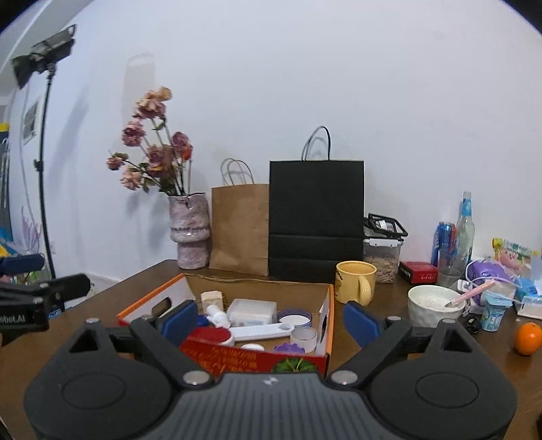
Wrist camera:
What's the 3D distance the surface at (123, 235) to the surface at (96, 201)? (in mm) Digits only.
261

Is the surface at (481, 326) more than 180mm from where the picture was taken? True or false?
true

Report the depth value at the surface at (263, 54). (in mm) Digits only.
666

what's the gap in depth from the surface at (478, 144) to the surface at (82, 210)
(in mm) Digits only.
517

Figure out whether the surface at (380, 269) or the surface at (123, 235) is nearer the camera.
surface at (380, 269)

